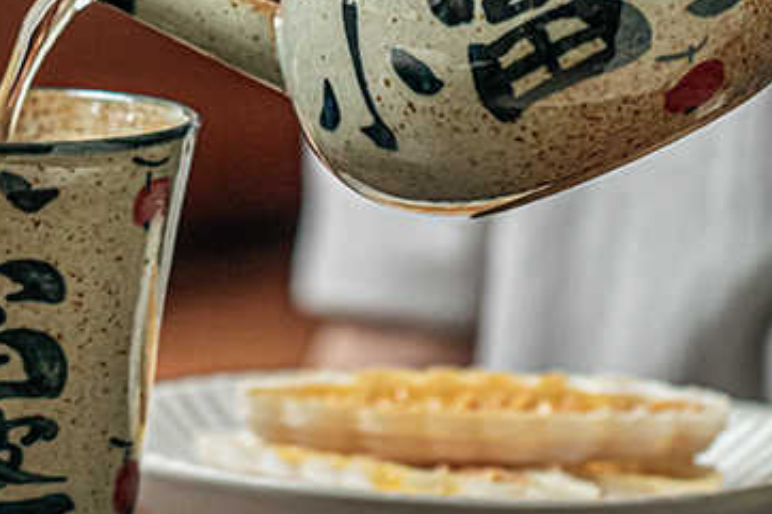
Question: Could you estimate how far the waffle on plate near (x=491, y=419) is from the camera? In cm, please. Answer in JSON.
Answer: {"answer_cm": 92.4}

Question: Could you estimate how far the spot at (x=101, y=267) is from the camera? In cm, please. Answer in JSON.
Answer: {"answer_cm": 81.5}

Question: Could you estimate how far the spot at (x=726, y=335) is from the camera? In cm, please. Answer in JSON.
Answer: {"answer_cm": 125.3}

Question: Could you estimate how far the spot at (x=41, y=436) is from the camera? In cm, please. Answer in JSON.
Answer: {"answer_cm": 81.8}

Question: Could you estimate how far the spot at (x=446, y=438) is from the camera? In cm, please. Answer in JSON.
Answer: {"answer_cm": 92.6}

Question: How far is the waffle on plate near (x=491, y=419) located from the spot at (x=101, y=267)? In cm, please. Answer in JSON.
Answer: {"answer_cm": 14.7}

